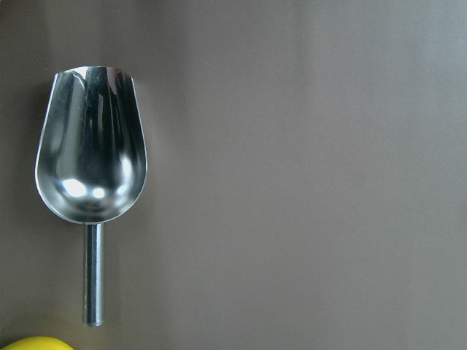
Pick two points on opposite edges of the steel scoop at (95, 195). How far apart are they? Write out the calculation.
Actual span ~ 8.6 cm
Opposite edges: (37, 185), (134, 202)
Span in pixels = sqrt((134 - 37)**2 + (202 - 185)**2) = 98 px
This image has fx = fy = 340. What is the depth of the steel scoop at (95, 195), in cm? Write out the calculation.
Depth = focal length * actual span / span in pixels = 340 * 8.6 / 98 = 29.8 cm
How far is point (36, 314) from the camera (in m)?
0.36
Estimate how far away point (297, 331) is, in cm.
39.4
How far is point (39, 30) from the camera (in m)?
0.32
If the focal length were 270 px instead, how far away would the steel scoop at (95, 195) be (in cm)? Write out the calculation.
Depth = focal length * actual span / span in pixels = 270 * 8.6 / 98 = 23.7 cm
